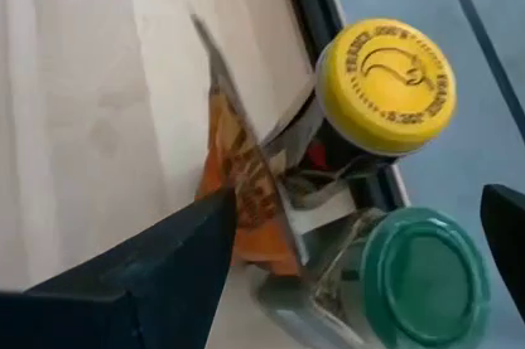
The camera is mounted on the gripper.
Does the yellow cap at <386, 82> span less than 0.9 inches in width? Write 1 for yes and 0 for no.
0
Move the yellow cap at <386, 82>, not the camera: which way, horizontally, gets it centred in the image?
left
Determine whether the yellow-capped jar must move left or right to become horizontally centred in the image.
left
